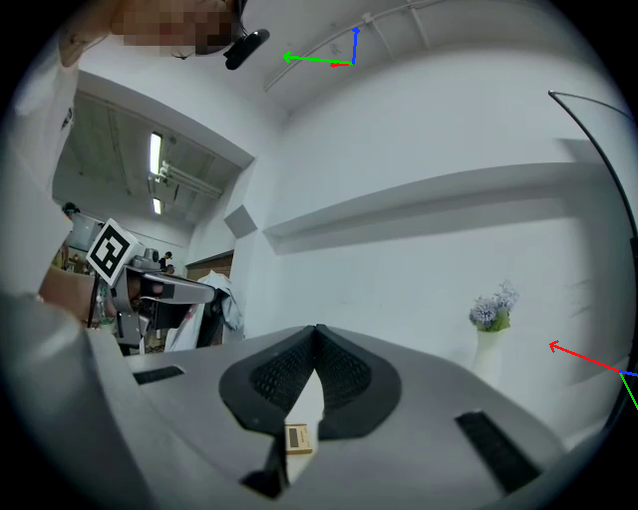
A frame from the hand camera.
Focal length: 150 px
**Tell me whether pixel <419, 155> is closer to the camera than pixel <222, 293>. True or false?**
True

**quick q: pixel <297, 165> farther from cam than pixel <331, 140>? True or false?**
True

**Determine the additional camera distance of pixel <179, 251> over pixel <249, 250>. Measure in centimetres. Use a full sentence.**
Along the optical axis, pixel <179, 251> lies beyond pixel <249, 250> by 292.0 cm.

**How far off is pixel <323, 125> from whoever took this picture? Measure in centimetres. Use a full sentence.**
The camera is separated from pixel <323, 125> by 96.7 cm.

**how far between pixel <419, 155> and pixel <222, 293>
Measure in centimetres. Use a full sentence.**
Going straight from pixel <419, 155> to pixel <222, 293> covers 105.5 cm.

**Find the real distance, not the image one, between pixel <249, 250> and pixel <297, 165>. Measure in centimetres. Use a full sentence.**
The real-world distance between pixel <249, 250> and pixel <297, 165> is approximately 70.0 cm.

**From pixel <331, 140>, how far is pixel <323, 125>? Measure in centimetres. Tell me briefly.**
Straight-line distance, pixel <331, 140> to pixel <323, 125>: 30.3 cm.

